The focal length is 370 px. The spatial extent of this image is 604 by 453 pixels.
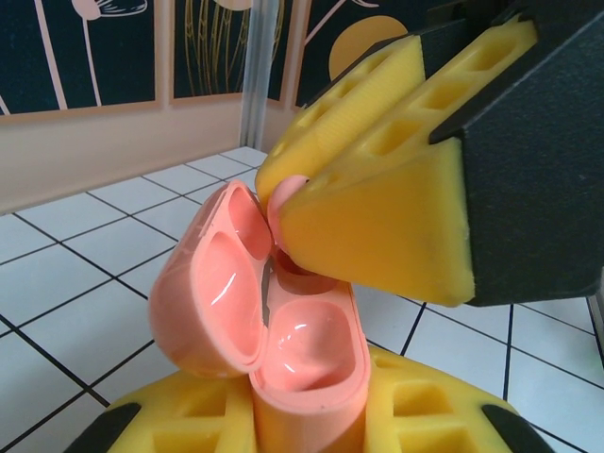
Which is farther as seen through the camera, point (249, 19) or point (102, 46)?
point (249, 19)

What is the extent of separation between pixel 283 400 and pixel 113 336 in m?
0.34

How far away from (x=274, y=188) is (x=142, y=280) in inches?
14.42

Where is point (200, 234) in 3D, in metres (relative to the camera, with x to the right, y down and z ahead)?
(-0.018, 0.001, 0.068)

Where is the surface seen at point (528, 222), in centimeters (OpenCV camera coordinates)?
(4.1, -0.1, 6.7)

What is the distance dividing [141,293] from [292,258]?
1.173ft

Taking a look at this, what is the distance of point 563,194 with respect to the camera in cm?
6.7

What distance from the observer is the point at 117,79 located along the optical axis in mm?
584

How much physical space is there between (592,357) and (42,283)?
61.2 cm

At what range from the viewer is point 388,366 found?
74 millimetres

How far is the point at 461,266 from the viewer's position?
0.07 m

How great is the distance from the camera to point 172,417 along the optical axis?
0.06 metres

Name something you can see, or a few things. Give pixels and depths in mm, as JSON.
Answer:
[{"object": "salmon-pink plastic charging case", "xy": [274, 320], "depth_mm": 73}]

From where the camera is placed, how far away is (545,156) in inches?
2.46

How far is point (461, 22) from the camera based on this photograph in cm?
10.2

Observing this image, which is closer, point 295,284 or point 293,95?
point 295,284

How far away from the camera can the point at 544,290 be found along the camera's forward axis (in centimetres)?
7.4

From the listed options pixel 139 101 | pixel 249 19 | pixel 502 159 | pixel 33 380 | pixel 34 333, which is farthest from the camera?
pixel 249 19
